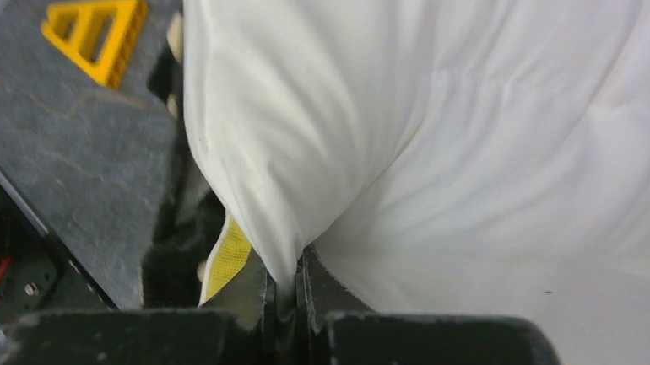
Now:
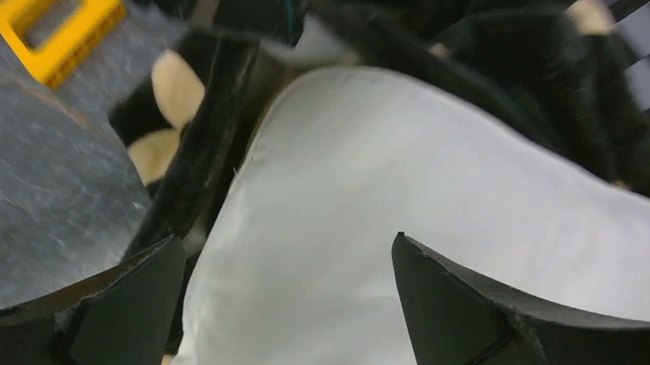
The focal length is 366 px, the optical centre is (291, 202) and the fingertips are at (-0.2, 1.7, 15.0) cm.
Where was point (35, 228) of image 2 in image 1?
[128, 196]
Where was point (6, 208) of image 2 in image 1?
[107, 188]
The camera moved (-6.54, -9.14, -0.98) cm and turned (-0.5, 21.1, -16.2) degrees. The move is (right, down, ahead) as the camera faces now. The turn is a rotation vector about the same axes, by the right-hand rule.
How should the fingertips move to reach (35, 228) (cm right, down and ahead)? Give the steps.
Same point in image 1: (128, 196)
Lens distortion: small
With the camera's turn undone = (128, 196) rotated by (0.5, -21.1, 16.2) degrees = (-62, 109)
Disparity in y = 109 - 228 = -119 px
Pixels from centre = 109 - 202 = -93 px
Depth = (focal length · move down - pixels from centre · move ahead) / disparity = (366 · (-9.14) - (-93) · (-0.98)) / (-119) = (-3345.24 - 91.14) / (-119) = -3436.38 / (-119) = 28.9 cm
Right of the camera ≈ -20.4 cm
Down from the camera ≈ 2.1 cm
Offset = (right, down, depth) - fingertips = (-20.4, 2.1, 28.9) - (-0.2, 1.7, 15.0) = (-20.2, 0.4, 13.9) cm
Between the fingers? no
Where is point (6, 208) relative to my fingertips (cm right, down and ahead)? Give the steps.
Same point in image 1: (107, 188)
Lens distortion: small
With the camera's turn undone = (107, 188) rotated by (0.5, -21.1, 16.2) degrees = (-93, 89)
Disparity in y = 89 - 208 = -119 px
Pixels from centre = 89 - 202 = -113 px
Depth = (focal length · move down - pixels from centre · move ahead) / disparity = (366 · (-9.14) - (-113) · (-0.98)) / (-119) = (-3345.24 - 110.74) / (-119) = -3455.98 / (-119) = 29.0 cm
Right of the camera ≈ -22.9 cm
Down from the camera ≈ 0.5 cm
Offset = (right, down, depth) - fingertips = (-22.9, 0.5, 29.0) - (-0.2, 1.7, 15.0) = (-22.7, -1.2, 14.0) cm
Between the fingers? no
